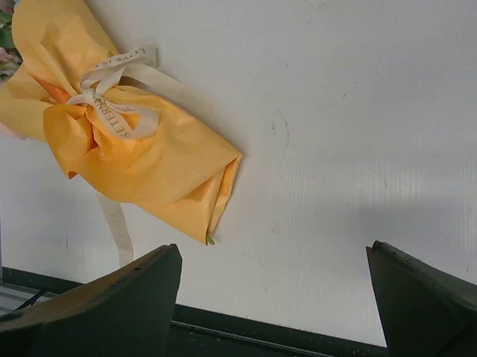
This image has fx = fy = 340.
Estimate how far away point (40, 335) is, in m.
0.063
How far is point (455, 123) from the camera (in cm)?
30.5
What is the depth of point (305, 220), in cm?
37.3
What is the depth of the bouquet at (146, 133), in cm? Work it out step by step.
Real size ≈ 32.7 cm
Endpoints: (20, 53), (232, 188)
Apparent size = sqrt((232 - 20)^2 + (188 - 53)^2) = 251 px
Depth = focal length * real size / apparent size = 340 * 32.7 / 251 = 44.3 cm
